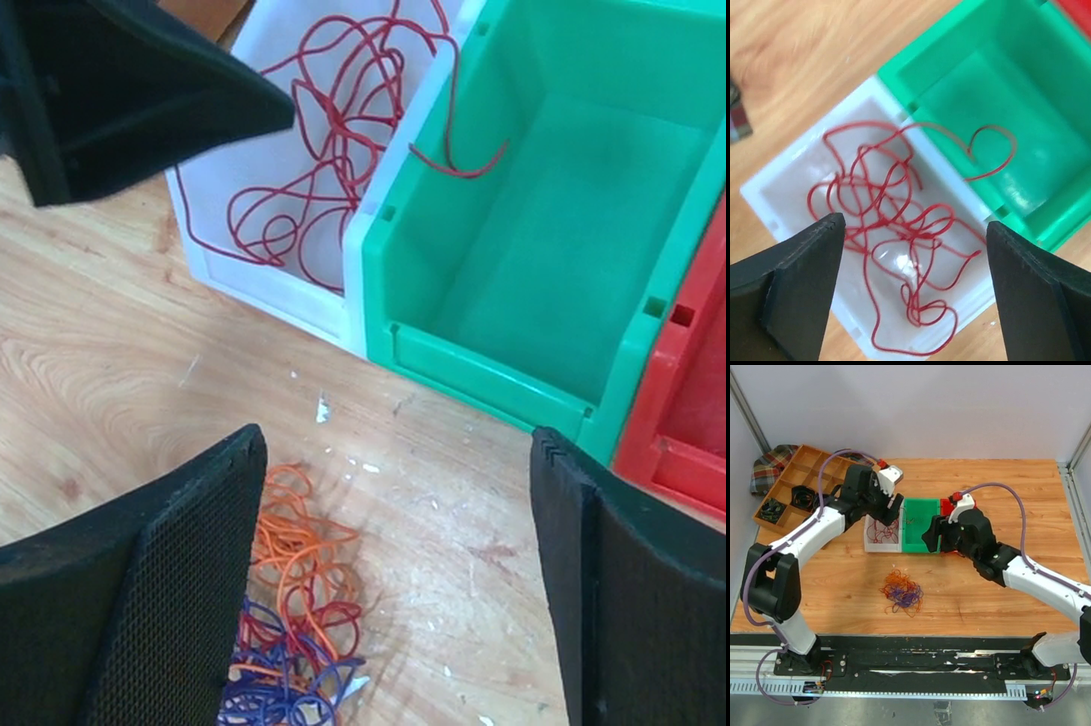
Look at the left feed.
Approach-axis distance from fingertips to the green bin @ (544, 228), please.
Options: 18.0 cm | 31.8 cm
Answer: 18.0 cm
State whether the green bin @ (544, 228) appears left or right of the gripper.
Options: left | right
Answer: right
